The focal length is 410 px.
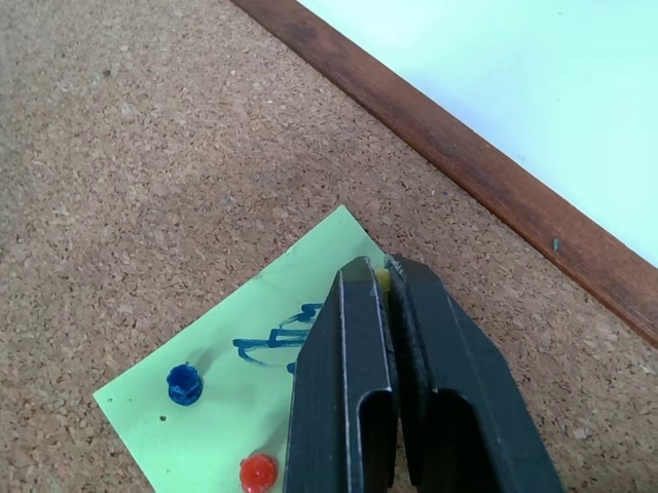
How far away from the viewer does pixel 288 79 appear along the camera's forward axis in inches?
5.52

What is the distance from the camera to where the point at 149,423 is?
0.091 metres

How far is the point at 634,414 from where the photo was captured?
9.2cm

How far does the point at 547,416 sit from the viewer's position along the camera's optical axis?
3.61 inches

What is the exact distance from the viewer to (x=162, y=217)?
0.116 m

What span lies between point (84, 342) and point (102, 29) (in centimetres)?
12.2

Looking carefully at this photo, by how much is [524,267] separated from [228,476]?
89 millimetres

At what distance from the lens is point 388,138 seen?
5.05 inches

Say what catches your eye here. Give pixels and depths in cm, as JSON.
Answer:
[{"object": "note", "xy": [263, 395], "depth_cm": 9.3}]

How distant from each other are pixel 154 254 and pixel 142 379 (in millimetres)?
33

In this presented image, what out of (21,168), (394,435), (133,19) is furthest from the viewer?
(133,19)

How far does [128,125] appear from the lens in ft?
0.429

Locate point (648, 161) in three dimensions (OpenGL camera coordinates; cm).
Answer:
(10.2, 2.6, -12.5)

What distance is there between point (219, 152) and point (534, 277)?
0.098 meters

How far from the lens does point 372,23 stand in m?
0.154

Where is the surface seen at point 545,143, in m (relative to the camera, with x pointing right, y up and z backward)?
(0.071, 0.033, -0.128)

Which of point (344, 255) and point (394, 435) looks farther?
point (344, 255)

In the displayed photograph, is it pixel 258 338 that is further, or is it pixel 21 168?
pixel 21 168
